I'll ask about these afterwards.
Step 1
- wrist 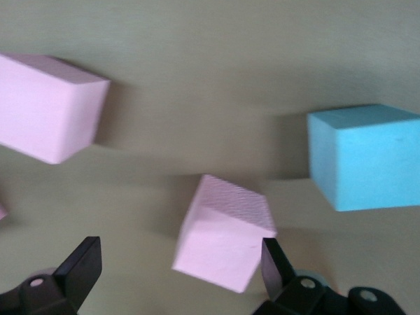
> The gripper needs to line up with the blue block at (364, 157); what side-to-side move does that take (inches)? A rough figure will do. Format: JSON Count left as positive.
{"left_in": -5}
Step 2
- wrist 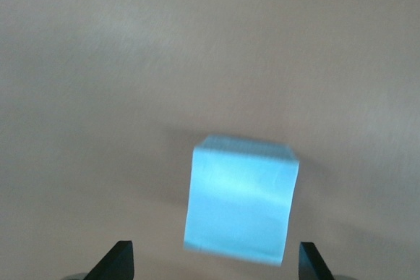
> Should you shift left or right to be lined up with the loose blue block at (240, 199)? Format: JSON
{"answer": "right"}
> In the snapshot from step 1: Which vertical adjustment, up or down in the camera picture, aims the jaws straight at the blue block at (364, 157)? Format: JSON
{"answer": "up"}
